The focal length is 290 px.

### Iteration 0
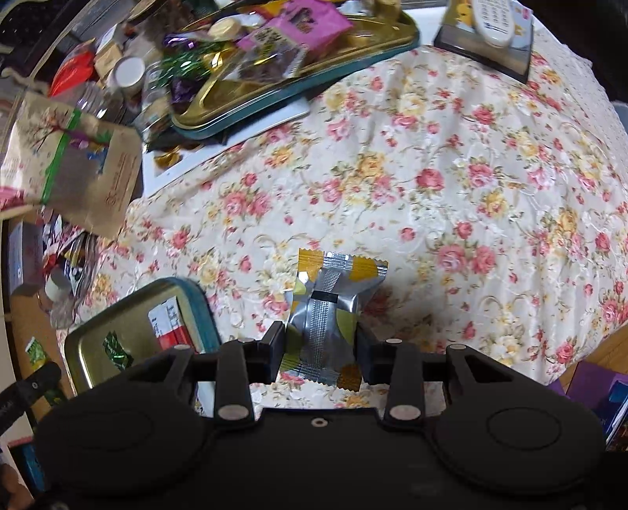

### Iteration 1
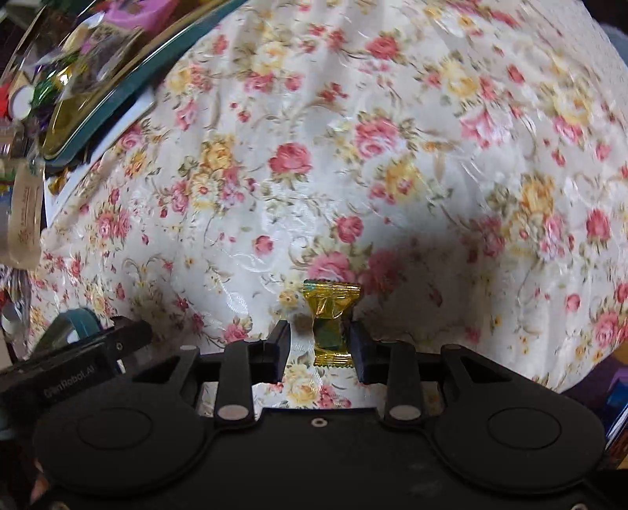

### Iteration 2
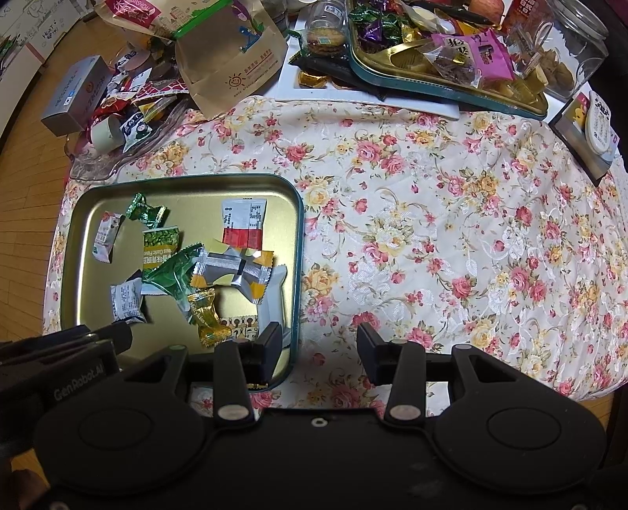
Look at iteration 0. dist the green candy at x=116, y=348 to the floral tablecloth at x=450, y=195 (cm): 44
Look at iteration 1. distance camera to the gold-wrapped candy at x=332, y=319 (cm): 14
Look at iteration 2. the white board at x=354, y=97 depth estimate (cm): 30
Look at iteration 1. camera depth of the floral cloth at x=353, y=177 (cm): 17
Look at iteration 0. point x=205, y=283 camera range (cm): 30
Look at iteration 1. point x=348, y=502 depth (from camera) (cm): 3
